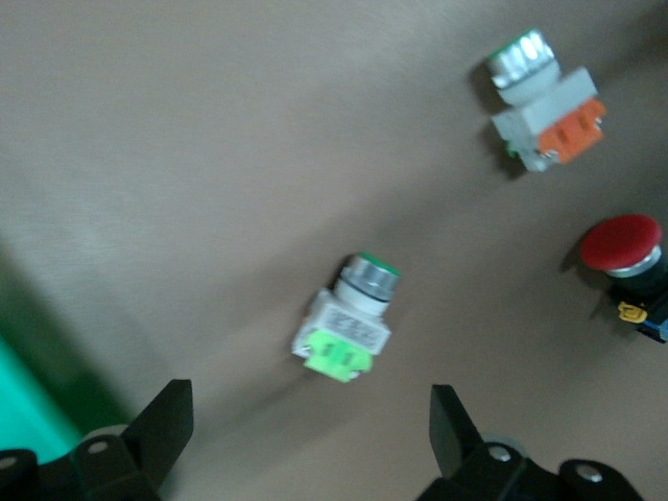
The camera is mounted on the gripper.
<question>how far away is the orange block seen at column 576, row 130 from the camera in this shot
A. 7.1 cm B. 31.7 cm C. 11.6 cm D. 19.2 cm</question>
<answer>D. 19.2 cm</answer>
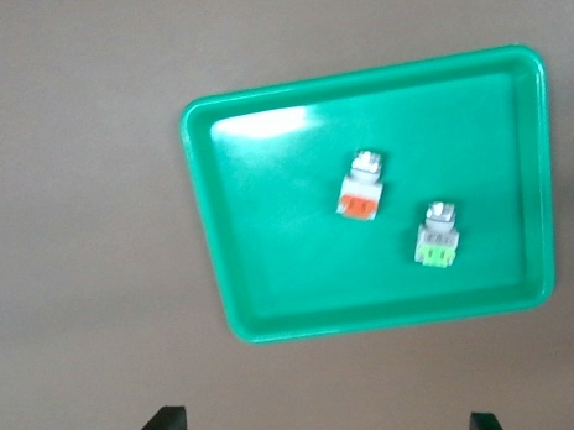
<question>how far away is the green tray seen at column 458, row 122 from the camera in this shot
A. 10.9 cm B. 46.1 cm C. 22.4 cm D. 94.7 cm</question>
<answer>B. 46.1 cm</answer>
